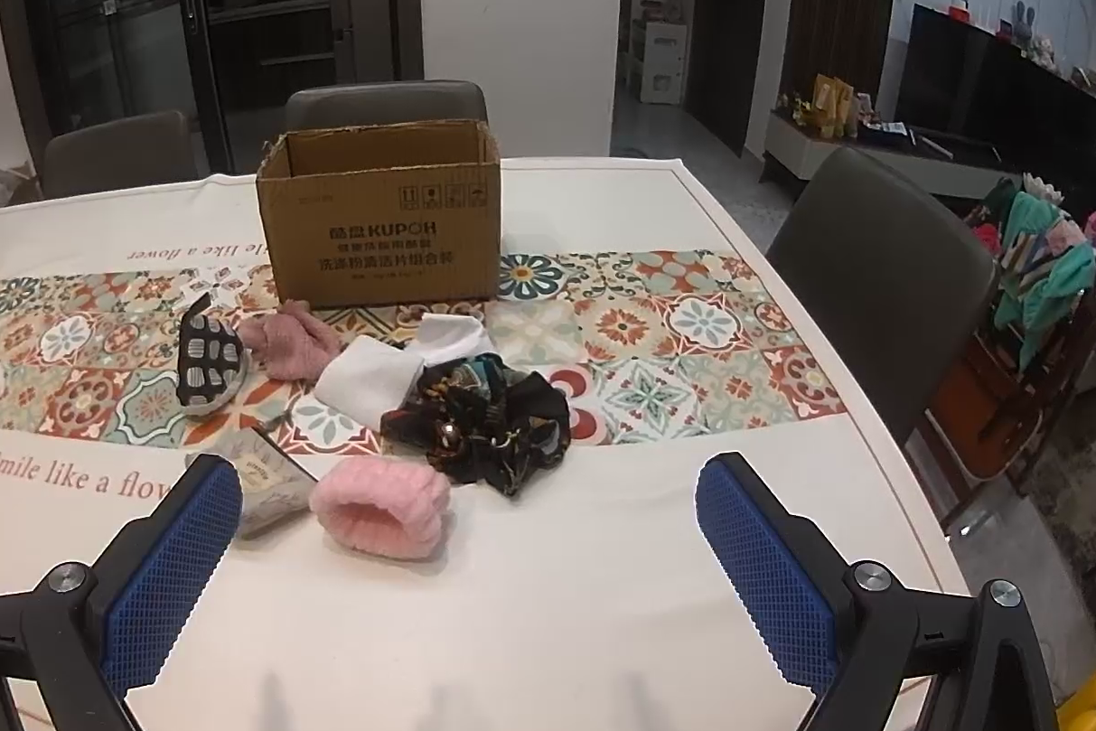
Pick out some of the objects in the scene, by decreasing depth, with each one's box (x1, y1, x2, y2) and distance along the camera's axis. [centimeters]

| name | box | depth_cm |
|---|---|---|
| dark gray chair | [286, 80, 488, 130] | 92.5 |
| dark gray chair | [42, 110, 201, 198] | 90.0 |
| dark gray chair | [767, 148, 996, 442] | 53.6 |
| brown cardboard box | [257, 120, 501, 307] | 51.1 |
| dusty pink sock | [237, 301, 342, 383] | 48.2 |
| pink fluffy wristband | [309, 456, 450, 559] | 32.4 |

